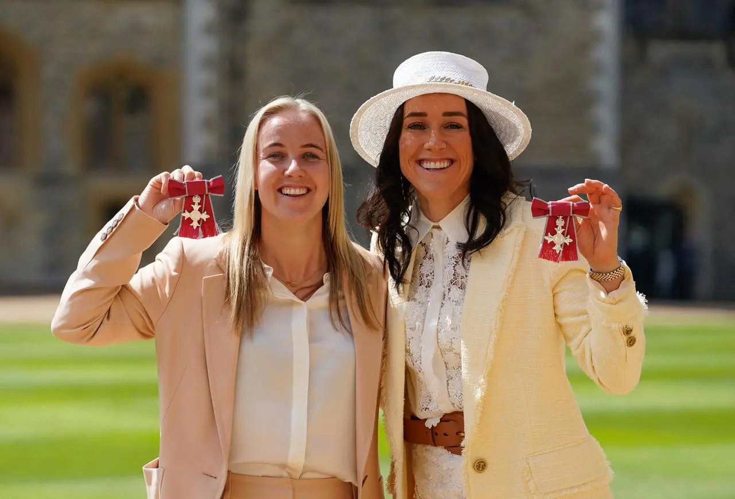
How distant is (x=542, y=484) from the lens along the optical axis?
5.21m

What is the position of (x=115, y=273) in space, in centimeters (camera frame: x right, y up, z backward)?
(-61, -6, -527)

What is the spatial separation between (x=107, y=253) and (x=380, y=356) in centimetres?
74

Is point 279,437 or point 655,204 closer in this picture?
point 279,437

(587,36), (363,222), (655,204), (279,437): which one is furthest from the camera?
(655,204)

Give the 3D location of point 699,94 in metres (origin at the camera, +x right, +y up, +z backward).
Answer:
(6.49, 3.03, -42.87)

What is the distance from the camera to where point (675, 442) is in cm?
1238

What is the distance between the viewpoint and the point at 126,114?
131ft

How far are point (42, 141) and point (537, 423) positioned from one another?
34539 millimetres

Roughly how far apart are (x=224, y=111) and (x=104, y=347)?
12.0 m

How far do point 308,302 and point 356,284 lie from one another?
182mm

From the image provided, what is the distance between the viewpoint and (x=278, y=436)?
5.16 m

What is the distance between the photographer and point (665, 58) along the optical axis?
42.9 meters

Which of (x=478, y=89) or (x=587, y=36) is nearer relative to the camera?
(x=478, y=89)

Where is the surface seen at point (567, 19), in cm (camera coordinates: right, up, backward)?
(318, 366, -3491)

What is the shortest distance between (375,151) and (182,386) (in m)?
1.46

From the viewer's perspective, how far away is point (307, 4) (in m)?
34.4

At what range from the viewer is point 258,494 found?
511 centimetres

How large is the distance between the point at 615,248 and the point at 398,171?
1.31 metres

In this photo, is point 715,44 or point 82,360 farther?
point 715,44

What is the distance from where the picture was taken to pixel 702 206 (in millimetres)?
42687

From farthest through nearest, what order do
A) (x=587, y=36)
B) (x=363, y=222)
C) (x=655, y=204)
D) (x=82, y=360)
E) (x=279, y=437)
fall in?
1. (x=655, y=204)
2. (x=587, y=36)
3. (x=82, y=360)
4. (x=363, y=222)
5. (x=279, y=437)

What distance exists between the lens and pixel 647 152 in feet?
139
